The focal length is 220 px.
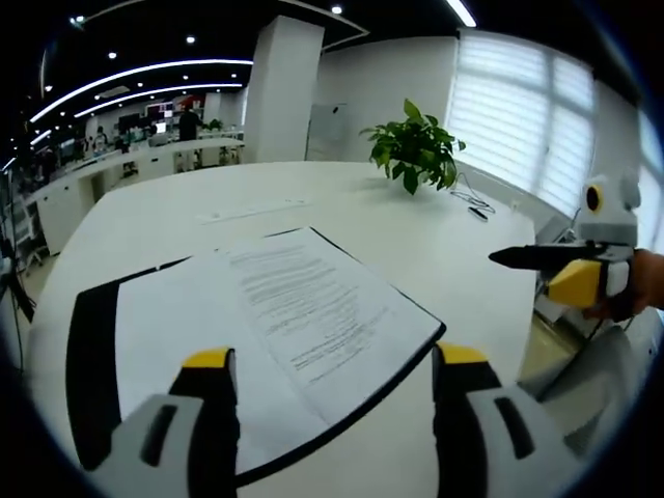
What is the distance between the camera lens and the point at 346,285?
28.9 cm

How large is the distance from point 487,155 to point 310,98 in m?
2.30

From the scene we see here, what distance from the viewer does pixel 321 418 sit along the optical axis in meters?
0.14

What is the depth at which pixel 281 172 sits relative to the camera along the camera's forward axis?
84.0 cm

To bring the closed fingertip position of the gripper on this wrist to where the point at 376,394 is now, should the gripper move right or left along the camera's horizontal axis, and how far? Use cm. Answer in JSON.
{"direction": "right", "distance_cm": 3.7}

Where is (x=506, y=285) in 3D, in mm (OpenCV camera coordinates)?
(370, 80, 354)

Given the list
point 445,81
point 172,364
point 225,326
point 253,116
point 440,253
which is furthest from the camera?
point 253,116

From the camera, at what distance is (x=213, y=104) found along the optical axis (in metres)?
4.93

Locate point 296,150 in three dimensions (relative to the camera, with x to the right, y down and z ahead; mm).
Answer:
(-523, -1354, 2794)

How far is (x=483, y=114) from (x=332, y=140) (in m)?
2.26

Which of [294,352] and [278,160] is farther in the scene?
[278,160]

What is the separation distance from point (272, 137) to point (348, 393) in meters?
2.86

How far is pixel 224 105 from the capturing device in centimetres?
519.2

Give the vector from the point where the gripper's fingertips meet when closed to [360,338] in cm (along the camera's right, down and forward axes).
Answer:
(2.5, 3.7, 10.1)

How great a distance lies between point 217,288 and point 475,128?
255.2 cm

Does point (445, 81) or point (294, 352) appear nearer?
point (294, 352)

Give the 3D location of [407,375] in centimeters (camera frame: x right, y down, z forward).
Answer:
(7.7, 13.3, 19.2)

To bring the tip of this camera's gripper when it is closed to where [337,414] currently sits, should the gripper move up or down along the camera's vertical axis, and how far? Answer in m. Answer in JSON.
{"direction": "down", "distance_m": 0.079}

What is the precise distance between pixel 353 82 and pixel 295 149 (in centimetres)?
148.5

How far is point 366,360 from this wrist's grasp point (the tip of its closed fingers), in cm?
9.8

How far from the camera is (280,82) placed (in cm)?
206.6

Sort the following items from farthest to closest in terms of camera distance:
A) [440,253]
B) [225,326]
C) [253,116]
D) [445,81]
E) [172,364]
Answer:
[253,116] → [445,81] → [440,253] → [225,326] → [172,364]

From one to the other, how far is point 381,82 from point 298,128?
4.440ft

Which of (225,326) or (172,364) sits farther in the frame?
(225,326)

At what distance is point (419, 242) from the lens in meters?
0.46

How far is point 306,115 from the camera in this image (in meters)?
2.58

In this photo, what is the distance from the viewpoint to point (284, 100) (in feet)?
7.38
